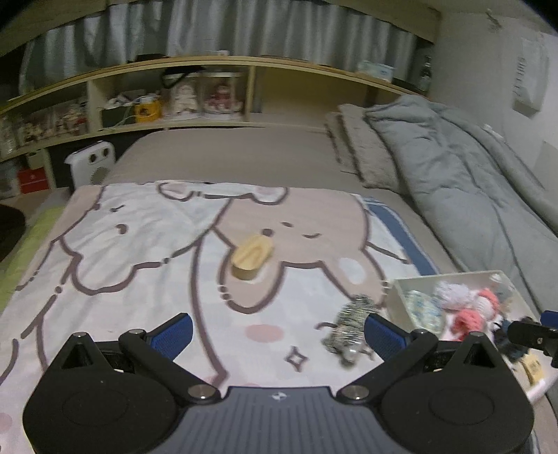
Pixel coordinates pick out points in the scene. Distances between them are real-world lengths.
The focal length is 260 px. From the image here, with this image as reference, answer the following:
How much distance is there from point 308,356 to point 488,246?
48.6 cm

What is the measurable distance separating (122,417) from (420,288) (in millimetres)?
429

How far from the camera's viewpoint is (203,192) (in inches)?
21.49

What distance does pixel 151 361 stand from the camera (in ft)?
0.23

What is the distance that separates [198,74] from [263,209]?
0.80 meters

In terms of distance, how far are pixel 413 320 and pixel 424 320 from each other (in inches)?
1.39

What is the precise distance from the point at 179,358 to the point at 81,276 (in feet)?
0.72

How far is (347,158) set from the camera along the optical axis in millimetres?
846

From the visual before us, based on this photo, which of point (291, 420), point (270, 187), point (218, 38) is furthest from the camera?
point (218, 38)

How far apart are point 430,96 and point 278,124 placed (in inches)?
37.53

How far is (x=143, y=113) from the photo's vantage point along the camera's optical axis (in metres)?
0.90

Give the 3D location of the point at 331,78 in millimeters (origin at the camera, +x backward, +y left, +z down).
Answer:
(-1071, -263, -885)

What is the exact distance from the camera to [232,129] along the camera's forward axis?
0.94 metres

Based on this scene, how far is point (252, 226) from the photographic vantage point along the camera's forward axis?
0.49 metres

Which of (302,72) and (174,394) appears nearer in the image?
(174,394)

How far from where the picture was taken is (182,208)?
500mm

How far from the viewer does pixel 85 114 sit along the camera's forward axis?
80.9 centimetres

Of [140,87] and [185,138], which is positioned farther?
[140,87]

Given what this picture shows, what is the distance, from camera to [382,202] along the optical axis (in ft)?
2.29

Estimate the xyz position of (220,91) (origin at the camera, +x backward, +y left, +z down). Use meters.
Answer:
(-0.944, 0.252, -0.702)

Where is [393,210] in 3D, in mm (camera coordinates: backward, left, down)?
(-610, -290, -111)

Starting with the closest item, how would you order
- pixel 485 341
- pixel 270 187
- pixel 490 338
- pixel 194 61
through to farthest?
pixel 485 341 → pixel 490 338 → pixel 270 187 → pixel 194 61

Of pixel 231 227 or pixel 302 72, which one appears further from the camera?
pixel 302 72
